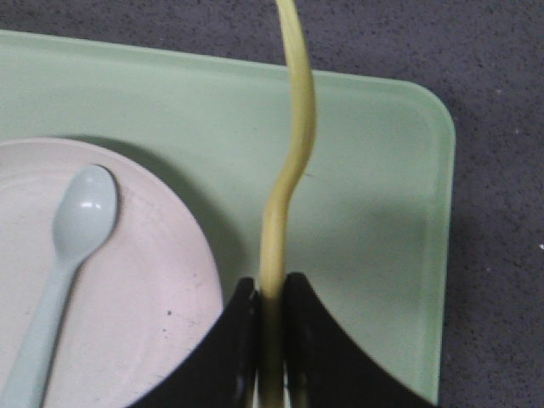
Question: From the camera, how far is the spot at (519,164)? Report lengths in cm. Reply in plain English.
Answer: Depth: 26.0 cm.

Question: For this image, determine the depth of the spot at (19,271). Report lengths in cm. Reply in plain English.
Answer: 23.0 cm or so.

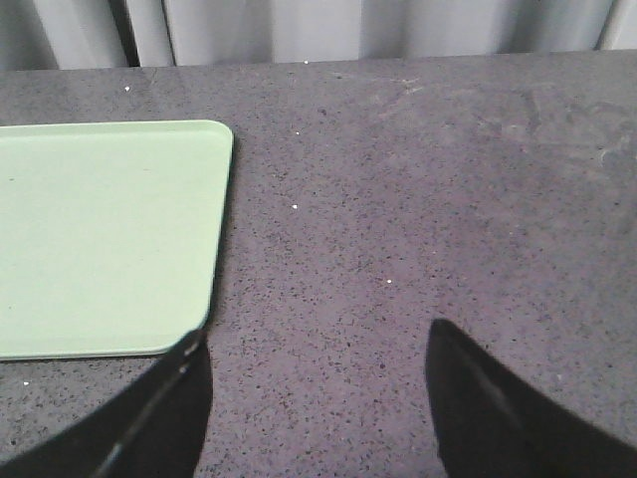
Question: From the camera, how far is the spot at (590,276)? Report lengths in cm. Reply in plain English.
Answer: Depth: 37.2 cm.

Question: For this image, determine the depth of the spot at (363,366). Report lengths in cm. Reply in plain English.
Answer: 32.6 cm or so.

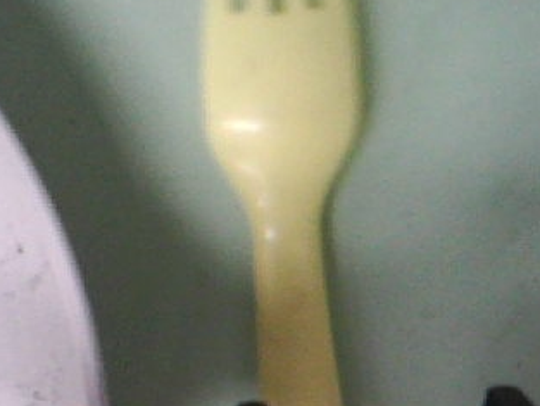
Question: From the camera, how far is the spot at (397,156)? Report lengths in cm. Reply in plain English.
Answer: Depth: 15.1 cm.

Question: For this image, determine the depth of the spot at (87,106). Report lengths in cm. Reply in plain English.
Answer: 15.4 cm or so.

